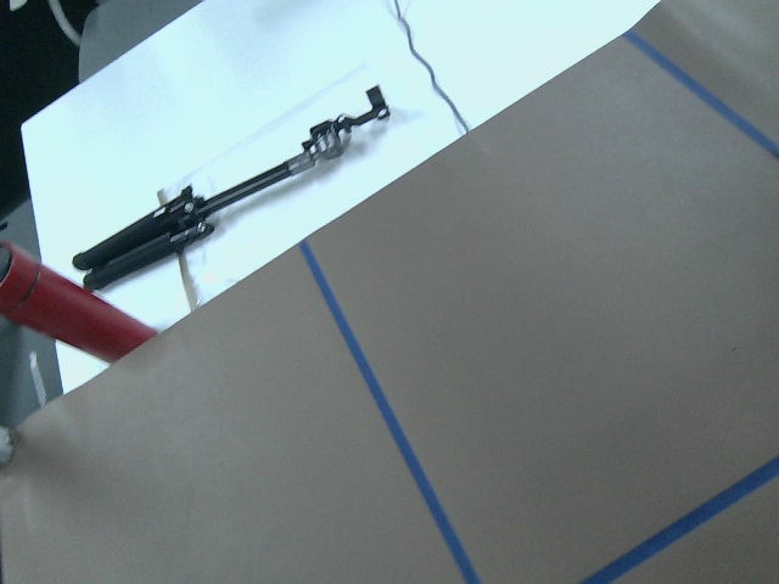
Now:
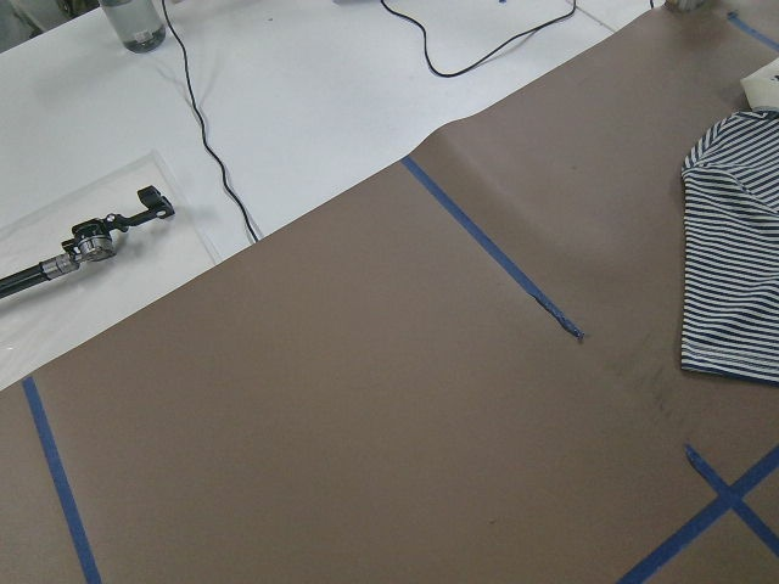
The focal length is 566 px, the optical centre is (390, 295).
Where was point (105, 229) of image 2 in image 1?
[336, 129]
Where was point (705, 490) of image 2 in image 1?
out of view
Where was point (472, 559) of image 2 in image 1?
[718, 379]
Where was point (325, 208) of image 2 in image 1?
[549, 86]
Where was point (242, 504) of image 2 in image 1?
[496, 334]
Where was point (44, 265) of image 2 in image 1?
[289, 163]
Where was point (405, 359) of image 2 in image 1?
[640, 214]
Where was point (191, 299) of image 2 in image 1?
[432, 174]
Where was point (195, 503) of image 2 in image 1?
[455, 333]
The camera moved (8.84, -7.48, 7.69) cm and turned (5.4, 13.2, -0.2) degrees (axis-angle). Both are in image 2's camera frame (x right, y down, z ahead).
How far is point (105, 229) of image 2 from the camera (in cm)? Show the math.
In image 1: (336, 129)
Lens distortion: small
Without the rotation = (336, 129) rotated by (-5.4, -13.2, 0.2) degrees = (202, 179)
Parallax in x = 202 - 105 = 97 px
Pixels from centre = 202 - 390 = -188 px
Depth = (focal length * move right - pixels from centre * move ahead) / parallax = (566 * 8.84 - (-188) * 7.69) / 97 = (5003.44 - (-1445.72)) / 97 = 6449.16 / 97 = 66.5 cm
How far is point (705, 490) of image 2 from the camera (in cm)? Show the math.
In image 1: out of view, so can't triangulate
Depth ~ 39.3 cm
